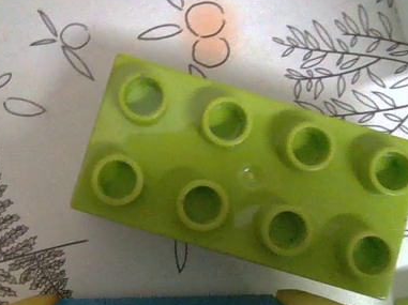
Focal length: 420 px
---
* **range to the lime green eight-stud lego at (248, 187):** 8 centimeters.
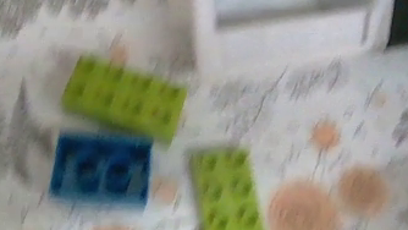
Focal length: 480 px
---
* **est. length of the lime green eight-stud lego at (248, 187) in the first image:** 6 centimeters.
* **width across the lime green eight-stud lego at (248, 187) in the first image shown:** 3 centimeters.
